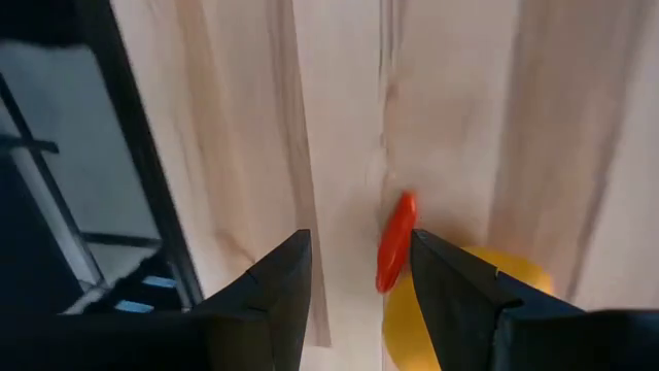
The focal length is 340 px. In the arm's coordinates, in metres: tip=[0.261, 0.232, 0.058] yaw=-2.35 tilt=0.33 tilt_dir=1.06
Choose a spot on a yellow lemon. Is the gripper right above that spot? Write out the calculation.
Yellow lemon: at (412, 334)
Where the gripper would land: (397, 172)
Offset right in the picture ≈ 0.018 m
Offset up in the picture ≈ -0.060 m
Picture right, in the arm's axes = (cos(yaw), sin(yaw)) = (cos(-2.35), sin(-2.35)) = (-0.703, -0.711)
Picture up, in the arm's axes = (-sin(yaw), cos(yaw)) = (0.711, -0.703)
Move = offset right × picture right + offset up × picture up = 0.018 × (-0.703, -0.711) + (-0.060) × (0.711, -0.703) = (-0.055, 0.029) m
New position = tip + move = (0.261, 0.232) + (-0.055, 0.029) = (0.206, 0.261) m
Distance to move = √((-0.055)² + 0.029²) = 0.062 m
Lined up (within 0.02 m)? 0.062 ≥ 0.02, so no
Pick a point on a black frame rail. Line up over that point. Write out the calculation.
Black frame rail: at (145, 166)
Where the gripper would land: (397, 172)
Offset right in the picture ≈ -0.151 m
Offset up in the picture ≈ -0.013 m
Picture right, in the arm's axes = (cos(yaw), sin(yaw)) = (cos(-2.35), sin(-2.35)) = (-0.703, -0.711)
Picture up, in the arm's axes = (-sin(yaw), cos(yaw)) = (0.711, -0.703)
Move = offset right × picture right + offset up × picture up = -0.151 × (-0.703, -0.711) + (-0.013) × (0.711, -0.703) = (0.097, 0.116) m
New position = tip + move = (0.261, 0.232) + (0.097, 0.116) = (0.358, 0.348) m
Distance to move = √(0.097² + 0.116²) = 0.151 m
Lined up already (within 0.02 m)? 0.151 ≥ 0.02, so no
